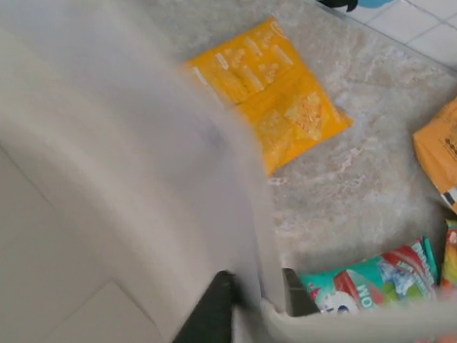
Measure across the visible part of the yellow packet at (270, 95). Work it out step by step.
True span ~ 12.3 cm
Opposite edges: (229, 41), (310, 147)
Apparent span = sqrt((310 - 229)**2 + (147 - 41)**2) = 133 px
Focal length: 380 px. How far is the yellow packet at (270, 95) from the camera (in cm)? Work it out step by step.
Distance = focal length * true span / apparent span = 380 * 12.3 / 133 = 35.1 cm
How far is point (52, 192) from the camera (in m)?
0.273
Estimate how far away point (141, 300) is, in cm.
28.0
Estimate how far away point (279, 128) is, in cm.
34.0
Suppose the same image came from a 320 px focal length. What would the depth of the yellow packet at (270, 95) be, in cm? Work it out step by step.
Distance = focal length * true span / apparent span = 320 * 12.3 / 133 = 29.6 cm
